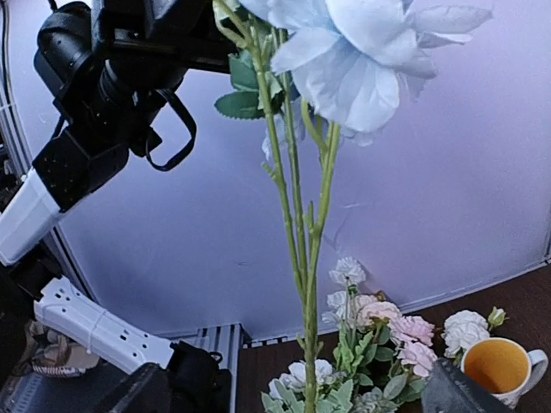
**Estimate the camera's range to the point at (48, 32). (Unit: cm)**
20.6 centimeters

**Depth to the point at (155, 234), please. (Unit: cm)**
56.7 centimeters

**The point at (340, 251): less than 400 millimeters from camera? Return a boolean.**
False

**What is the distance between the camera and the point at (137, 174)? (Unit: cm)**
52.3 centimeters

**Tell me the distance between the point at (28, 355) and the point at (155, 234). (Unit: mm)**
519 millimeters

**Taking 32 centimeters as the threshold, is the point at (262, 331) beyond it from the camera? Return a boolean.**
True

